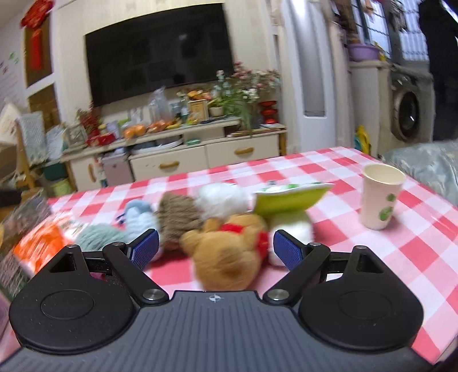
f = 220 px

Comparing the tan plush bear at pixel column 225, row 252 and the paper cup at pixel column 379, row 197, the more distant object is the paper cup.
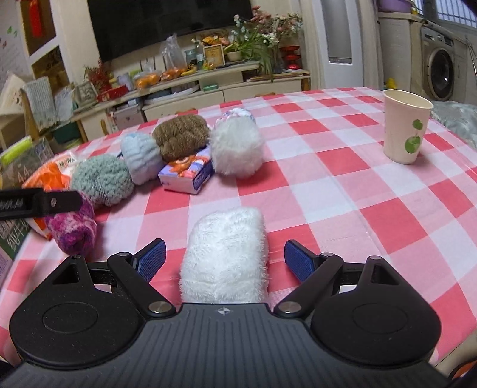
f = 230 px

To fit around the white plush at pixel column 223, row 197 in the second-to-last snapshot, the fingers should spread 6.5 cm.
